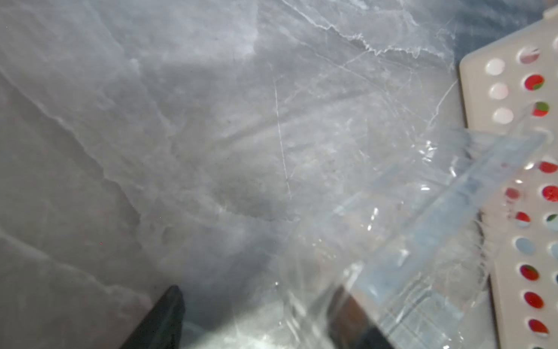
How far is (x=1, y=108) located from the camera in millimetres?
75

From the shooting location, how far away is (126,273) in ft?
0.30

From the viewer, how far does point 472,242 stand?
0.562ft

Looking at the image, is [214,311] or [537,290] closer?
[214,311]

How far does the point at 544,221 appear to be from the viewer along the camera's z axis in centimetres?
15.1

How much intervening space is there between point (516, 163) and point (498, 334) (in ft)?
0.34

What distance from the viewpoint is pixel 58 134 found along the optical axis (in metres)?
0.08

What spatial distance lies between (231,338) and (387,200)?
3.93 inches

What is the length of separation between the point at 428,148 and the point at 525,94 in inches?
2.26

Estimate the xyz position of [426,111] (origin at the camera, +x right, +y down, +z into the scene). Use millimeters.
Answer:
(93, -38, 166)

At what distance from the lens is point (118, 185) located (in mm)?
89

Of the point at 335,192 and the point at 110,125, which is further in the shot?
the point at 335,192

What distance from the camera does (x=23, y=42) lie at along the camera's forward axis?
7.7 centimetres

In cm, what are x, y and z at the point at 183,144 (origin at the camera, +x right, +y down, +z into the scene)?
(-3.9, -1.2, 10.0)

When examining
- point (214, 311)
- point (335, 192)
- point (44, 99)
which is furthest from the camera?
point (335, 192)

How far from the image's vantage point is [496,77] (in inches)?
6.46

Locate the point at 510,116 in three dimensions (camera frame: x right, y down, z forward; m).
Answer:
(0.138, -0.033, 0.161)

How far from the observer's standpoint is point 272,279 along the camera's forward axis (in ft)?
0.38

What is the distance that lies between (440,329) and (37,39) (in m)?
0.23

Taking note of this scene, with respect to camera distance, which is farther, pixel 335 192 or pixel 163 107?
pixel 335 192

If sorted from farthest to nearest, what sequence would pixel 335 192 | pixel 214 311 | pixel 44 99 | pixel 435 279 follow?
pixel 435 279 > pixel 335 192 > pixel 214 311 > pixel 44 99

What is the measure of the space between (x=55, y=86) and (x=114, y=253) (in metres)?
0.06

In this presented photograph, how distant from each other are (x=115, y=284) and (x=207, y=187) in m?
0.05
